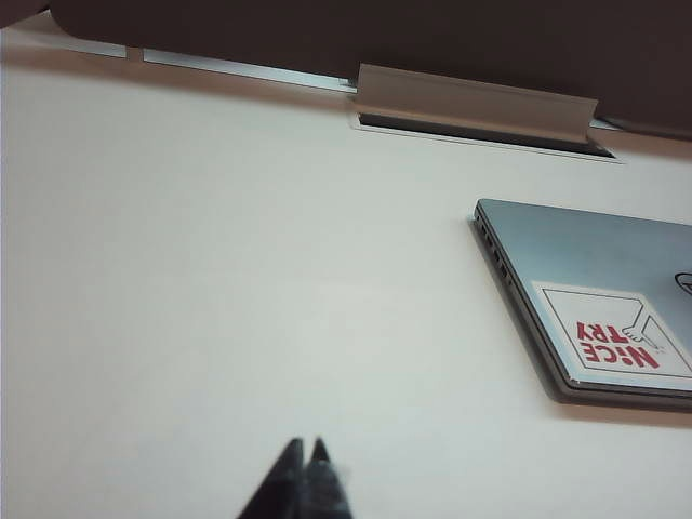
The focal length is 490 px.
The laptop near x=599, y=283 sits on which side of the fingers, left or right?
Pretty sure it's right.
What's the sideways correction so the jaws line up with the white sticker near x=613, y=332?
My estimate is 181 millimetres right.
How far should the end effector advance along its axis to be level with the laptop near x=599, y=283?
260 millimetres or so.
